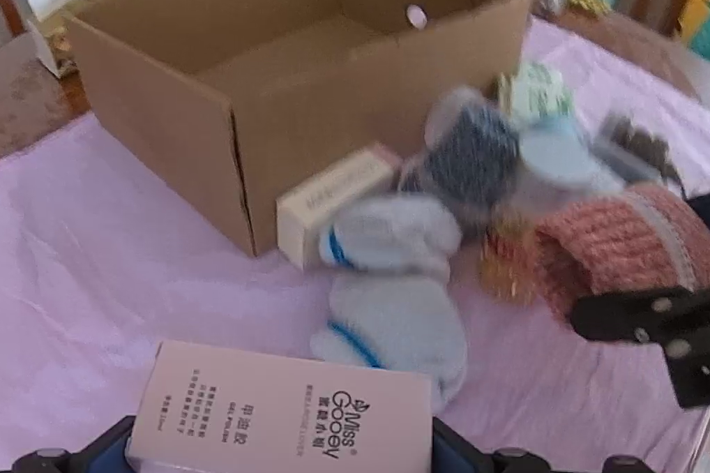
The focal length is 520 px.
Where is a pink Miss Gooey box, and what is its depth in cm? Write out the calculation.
Position in the image: (289, 427)
Opposite edges: (137, 417), (430, 456)
Size in the image = √((430 - 137)² + (456 - 417)²) = 296 px
True size ≈ 7.6 cm
Distance from the camera = focal length × true size / size in the image = 520 × 7.6 / 296 = 13.4 cm
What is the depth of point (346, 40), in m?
0.46
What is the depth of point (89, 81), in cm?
34.8
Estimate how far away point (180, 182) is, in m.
0.32
